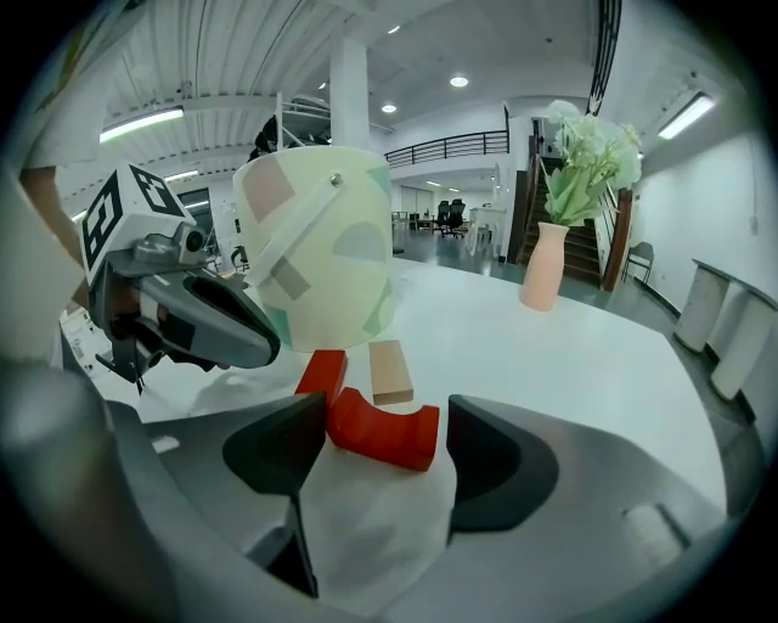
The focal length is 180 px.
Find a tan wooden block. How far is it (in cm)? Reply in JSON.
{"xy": [390, 380], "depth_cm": 13.2}
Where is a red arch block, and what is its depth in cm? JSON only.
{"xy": [362, 428], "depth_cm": 8.7}
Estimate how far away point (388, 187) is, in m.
0.169
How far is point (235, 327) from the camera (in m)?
0.094
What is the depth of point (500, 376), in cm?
14.4
